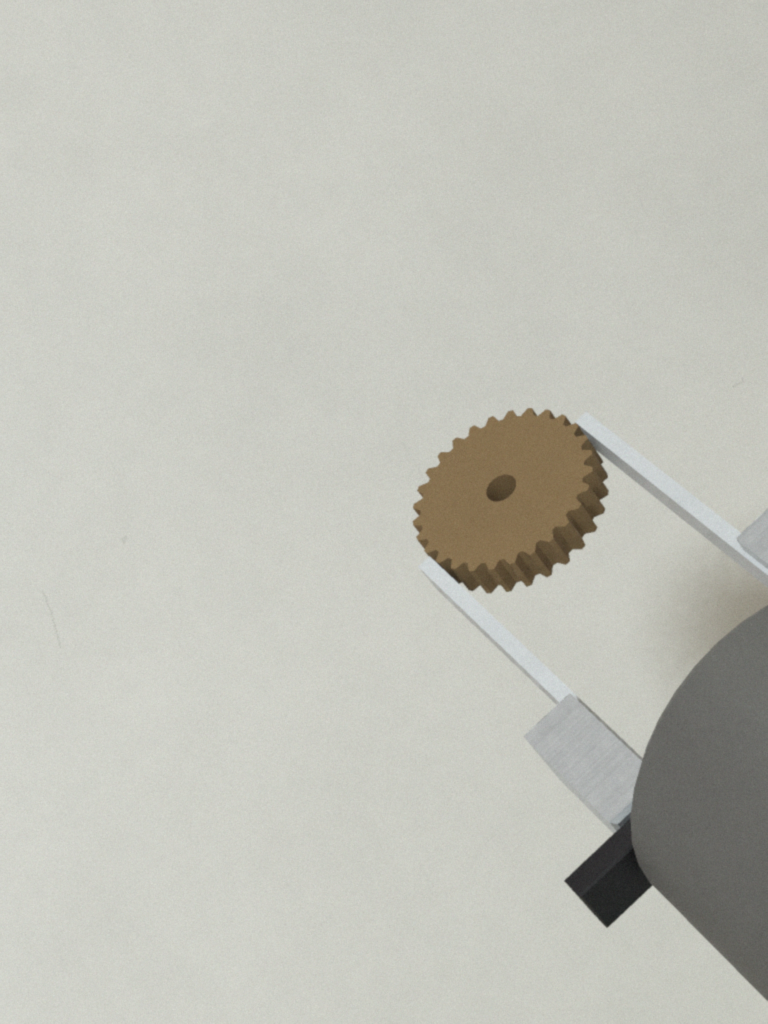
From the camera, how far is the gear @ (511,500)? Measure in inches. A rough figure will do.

21 in

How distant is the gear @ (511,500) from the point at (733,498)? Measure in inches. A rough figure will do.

8 in

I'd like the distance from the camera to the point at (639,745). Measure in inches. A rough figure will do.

28 in

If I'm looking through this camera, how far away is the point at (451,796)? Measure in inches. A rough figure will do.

27 in

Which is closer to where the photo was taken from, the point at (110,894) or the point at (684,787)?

the point at (684,787)

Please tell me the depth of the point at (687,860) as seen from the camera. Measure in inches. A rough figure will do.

17 in

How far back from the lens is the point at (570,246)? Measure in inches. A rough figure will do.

29 in

